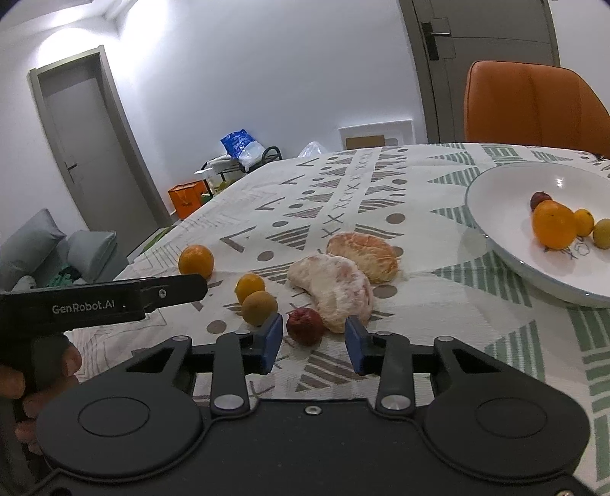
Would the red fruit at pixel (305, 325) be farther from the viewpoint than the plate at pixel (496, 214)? no
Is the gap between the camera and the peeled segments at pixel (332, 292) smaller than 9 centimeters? no
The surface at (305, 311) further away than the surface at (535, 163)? no
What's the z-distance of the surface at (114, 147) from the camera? Somewhere near 207.4 centimeters.
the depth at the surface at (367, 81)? I'd say 143.4 centimeters.
